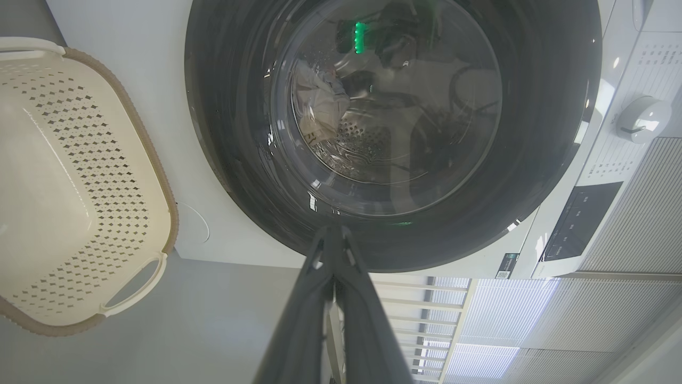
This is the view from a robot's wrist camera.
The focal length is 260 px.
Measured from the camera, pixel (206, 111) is 31.6 cm away.
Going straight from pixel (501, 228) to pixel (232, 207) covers 40.7 cm.
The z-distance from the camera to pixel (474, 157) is 33.4 cm.
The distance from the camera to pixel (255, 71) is 30.0 cm.
